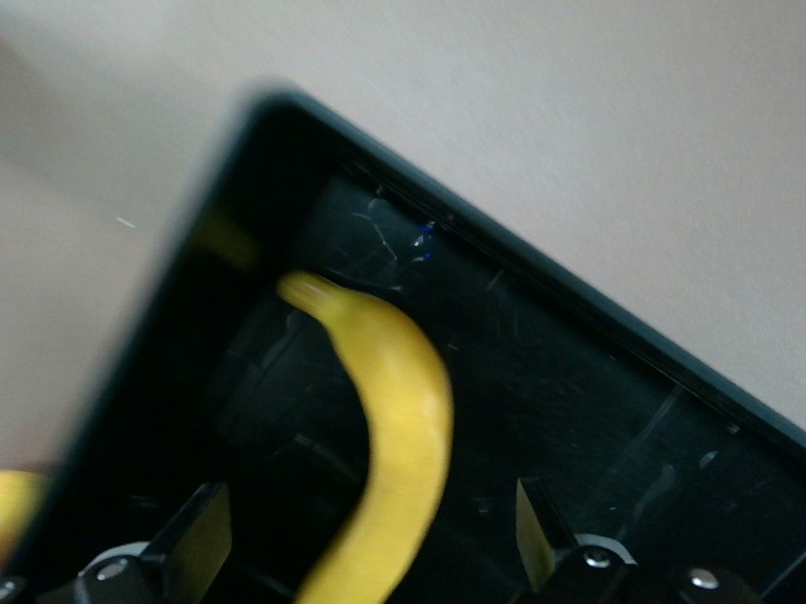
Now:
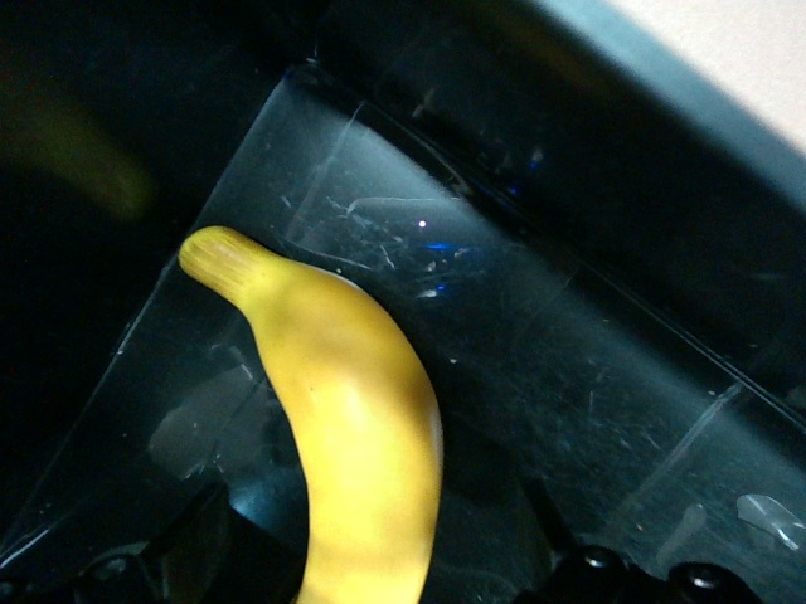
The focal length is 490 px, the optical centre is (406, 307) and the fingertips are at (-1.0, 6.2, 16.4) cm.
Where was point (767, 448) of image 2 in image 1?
[713, 426]
